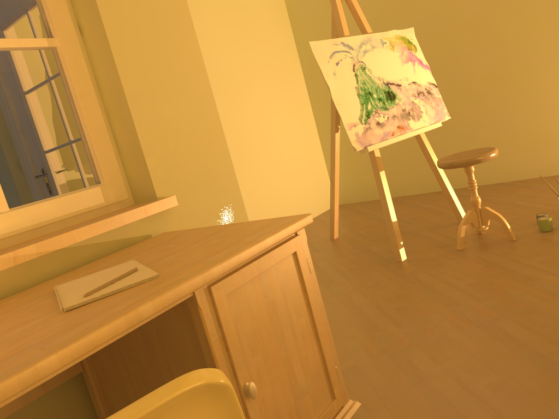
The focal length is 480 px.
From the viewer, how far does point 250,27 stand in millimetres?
4652

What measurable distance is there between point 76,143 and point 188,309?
974 mm

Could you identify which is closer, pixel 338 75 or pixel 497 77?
pixel 338 75

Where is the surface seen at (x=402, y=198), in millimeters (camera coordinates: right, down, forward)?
(1248, -113, 4909)

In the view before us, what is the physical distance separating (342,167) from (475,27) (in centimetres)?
189

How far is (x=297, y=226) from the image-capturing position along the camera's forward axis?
1.34 m

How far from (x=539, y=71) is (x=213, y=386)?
4.38 metres

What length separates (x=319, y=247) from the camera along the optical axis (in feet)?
12.7

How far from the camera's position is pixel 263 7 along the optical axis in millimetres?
4861

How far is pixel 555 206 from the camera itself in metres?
3.28

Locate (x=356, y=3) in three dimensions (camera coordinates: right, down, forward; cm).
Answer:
(52, -140, 328)

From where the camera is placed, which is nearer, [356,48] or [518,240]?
[518,240]

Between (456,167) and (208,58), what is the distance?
2374 mm

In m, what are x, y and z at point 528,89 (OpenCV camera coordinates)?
(2.10, -1.01, 4.08)

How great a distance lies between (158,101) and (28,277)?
2.69 feet

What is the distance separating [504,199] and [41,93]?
338cm

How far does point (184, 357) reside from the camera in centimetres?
118

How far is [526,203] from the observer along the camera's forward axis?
3.53 meters

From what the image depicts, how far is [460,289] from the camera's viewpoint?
2.37 m

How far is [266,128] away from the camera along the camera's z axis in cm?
468

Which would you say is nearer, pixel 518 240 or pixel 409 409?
pixel 409 409

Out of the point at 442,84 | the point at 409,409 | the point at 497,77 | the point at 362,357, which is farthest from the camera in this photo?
the point at 442,84

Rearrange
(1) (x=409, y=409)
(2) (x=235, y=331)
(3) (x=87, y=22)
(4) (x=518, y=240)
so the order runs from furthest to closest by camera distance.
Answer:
(4) (x=518, y=240) > (3) (x=87, y=22) > (1) (x=409, y=409) > (2) (x=235, y=331)
